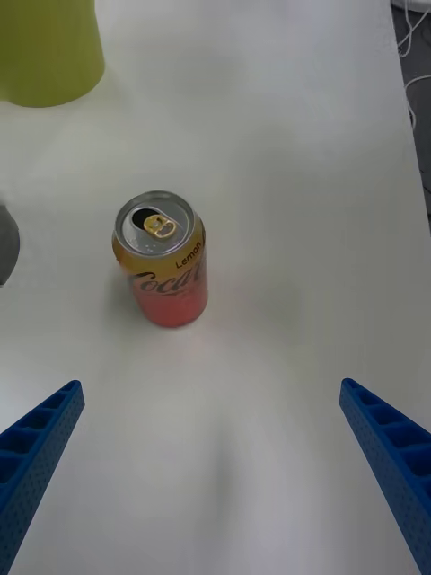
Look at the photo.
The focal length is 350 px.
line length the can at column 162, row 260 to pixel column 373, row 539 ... 25.3 cm
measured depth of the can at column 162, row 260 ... 22.5 cm
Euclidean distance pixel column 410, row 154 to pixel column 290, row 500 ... 40.7 cm
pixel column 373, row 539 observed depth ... 25.7 cm
